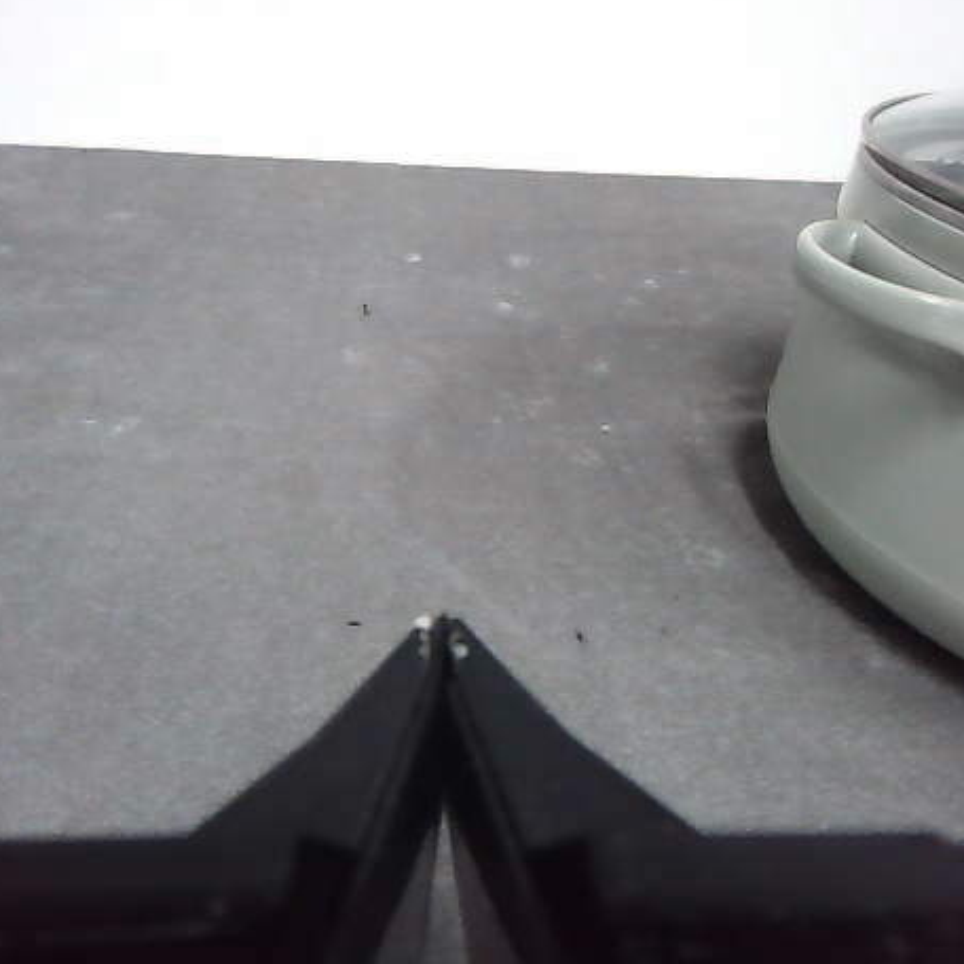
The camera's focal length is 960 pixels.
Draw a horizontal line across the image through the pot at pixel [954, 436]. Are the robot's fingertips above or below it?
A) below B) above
A
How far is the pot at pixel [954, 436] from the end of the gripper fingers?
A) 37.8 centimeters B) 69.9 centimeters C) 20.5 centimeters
C
